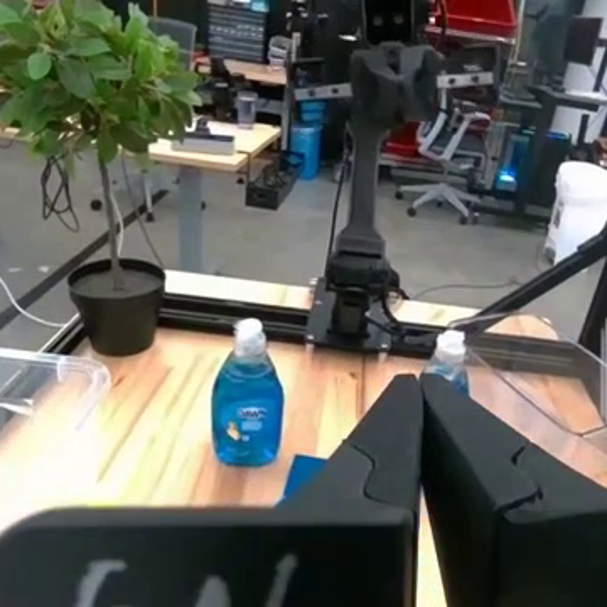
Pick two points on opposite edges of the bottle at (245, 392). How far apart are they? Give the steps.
Physical size ~ 6.9 cm
Edge pixels: (213, 392), (282, 392)
Size in the image = 282 - 213 = 69 px
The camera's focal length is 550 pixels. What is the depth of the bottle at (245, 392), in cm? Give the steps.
Distance from the camera = focal length * physical size / size in the image = 550 * 6.9 / 69 = 55.0 cm
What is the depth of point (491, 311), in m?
0.769
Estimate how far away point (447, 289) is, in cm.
311.6
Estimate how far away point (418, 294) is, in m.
3.022
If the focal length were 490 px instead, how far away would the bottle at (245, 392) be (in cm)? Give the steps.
Distance from the camera = focal length * physical size / size in the image = 490 * 6.9 / 69 = 49.0 cm
